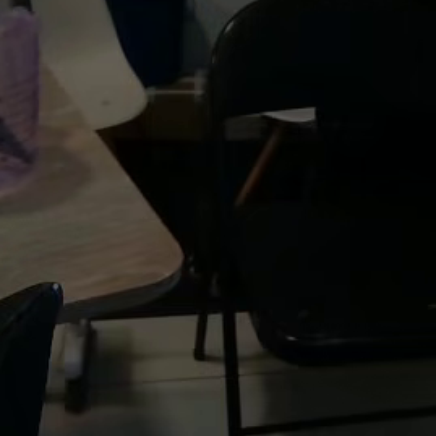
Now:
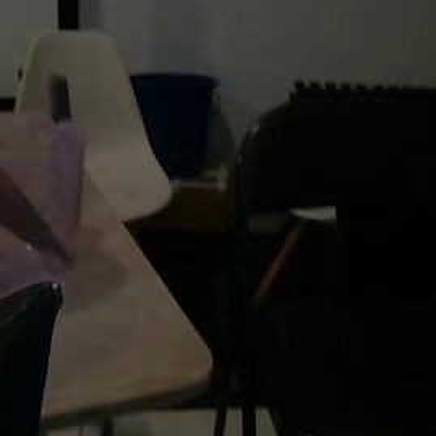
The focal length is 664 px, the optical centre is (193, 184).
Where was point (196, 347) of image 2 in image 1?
[166, 245]
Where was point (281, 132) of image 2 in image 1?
[257, 29]
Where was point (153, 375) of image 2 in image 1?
[120, 273]
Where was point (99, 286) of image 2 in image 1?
[63, 185]
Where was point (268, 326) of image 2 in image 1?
[247, 230]
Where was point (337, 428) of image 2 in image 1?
[317, 327]
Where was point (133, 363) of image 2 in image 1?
[99, 262]
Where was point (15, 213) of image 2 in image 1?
out of view
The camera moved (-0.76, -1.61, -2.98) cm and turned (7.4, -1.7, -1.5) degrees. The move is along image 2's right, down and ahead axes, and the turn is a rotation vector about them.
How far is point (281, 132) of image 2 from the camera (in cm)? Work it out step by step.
Same point in image 1: (257, 29)
Lens distortion: small
Corrected for the turn = (257, 29) rotated by (-7.4, 1.7, 1.5) degrees = (278, 119)
Disparity in y = 119 - 132 = -13 px
Pixels from centre = 119 - 184 = -65 px
Depth = (focal length × move down - pixels from centre × move ahead) / disparity = (664 × (-1.61) - (-65) × (-2.98)) / (-13) = (-1069.04 - 193.7) / (-13) = -1262.74 / (-13) = 97.1 cm
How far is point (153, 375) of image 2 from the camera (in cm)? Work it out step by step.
Same point in image 1: (120, 273)
Lens distortion: small
Corrected for the turn = (120, 273) rotated by (-7.4, 1.7, 1.5) degrees = (135, 360)
Disparity in x = 135 - 153 = -18 px
Pixels from centre = 135 - 193 = -58 px
Depth = (focal length × move right - pixels from centre × move ahead) / disparity = (664 × (-0.76) - (-58) × (-2.98)) / (-18) = (-504.64 - 172.84) / (-18) = -677.48 / (-18) = 37.6 cm
